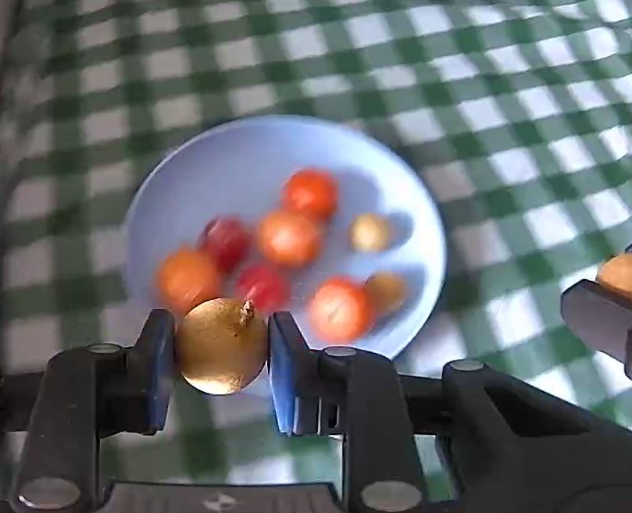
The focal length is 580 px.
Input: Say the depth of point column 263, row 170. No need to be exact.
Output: approximately 40cm
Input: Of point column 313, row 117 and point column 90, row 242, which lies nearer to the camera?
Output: point column 90, row 242
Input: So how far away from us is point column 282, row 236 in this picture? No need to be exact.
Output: approximately 35cm
